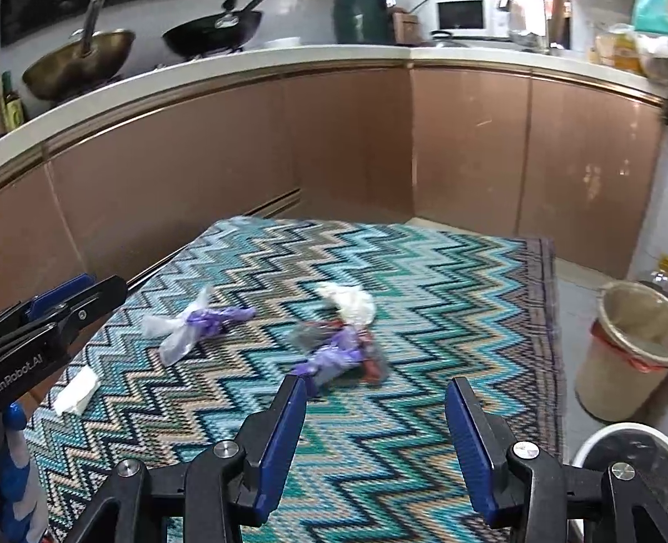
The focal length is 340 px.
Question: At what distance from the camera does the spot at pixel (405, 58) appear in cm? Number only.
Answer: 104.7

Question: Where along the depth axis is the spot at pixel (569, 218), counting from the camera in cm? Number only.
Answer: 97.0

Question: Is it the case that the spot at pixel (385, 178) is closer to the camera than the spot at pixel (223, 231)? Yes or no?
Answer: No.

